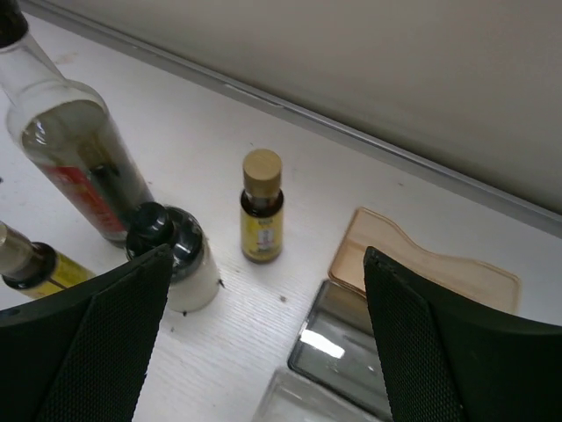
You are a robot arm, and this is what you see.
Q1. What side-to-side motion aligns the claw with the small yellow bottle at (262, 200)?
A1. 0.9 cm to the left

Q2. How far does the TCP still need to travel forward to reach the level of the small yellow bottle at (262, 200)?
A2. 9.4 cm

